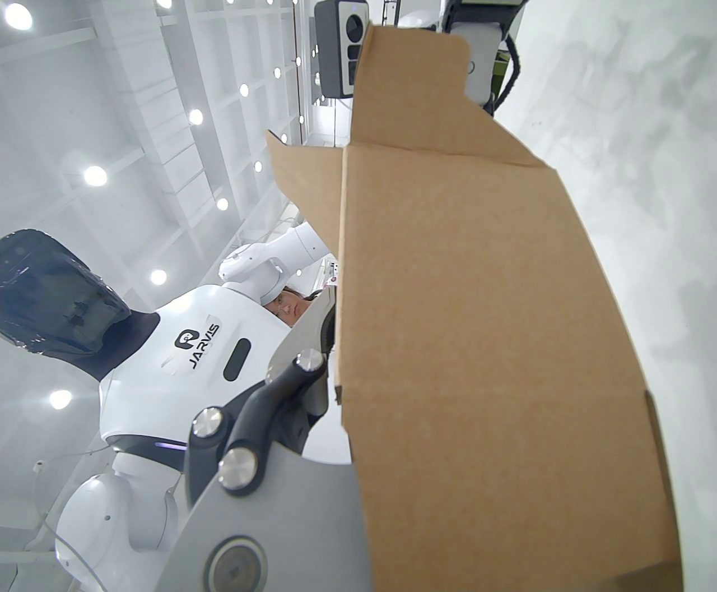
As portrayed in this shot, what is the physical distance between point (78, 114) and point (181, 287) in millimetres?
2882

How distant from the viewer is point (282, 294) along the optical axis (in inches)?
39.97

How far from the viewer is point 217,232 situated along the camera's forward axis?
545.9 cm

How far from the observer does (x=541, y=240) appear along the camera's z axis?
79 mm

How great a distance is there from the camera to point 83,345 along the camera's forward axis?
15.61 inches

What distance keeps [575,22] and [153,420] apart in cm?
72.2

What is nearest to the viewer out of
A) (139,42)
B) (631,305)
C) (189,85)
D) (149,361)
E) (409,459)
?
(409,459)

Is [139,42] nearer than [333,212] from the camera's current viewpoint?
No

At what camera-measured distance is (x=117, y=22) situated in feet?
10.183

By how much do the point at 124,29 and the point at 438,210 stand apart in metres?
5.584

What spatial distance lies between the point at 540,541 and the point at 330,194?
12.0 cm

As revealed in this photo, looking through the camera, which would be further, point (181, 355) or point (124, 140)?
point (124, 140)

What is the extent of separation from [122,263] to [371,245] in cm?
518.8

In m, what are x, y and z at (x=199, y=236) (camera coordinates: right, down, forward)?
(-2.885, -0.894, 5.045)

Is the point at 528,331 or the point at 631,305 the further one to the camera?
the point at 631,305

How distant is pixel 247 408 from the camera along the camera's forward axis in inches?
2.68

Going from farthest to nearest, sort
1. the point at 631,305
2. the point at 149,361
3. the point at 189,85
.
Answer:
the point at 189,85 > the point at 149,361 > the point at 631,305

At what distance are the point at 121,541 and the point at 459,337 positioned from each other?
458mm

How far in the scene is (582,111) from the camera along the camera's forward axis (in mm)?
262

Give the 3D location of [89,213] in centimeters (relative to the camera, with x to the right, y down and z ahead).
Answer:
(-358.1, -96.8, 346.7)

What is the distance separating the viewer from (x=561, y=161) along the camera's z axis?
0.974 feet

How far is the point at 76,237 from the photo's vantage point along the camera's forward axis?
10.928 feet

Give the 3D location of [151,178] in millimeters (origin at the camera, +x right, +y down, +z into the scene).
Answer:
(-3210, -1701, 4175)
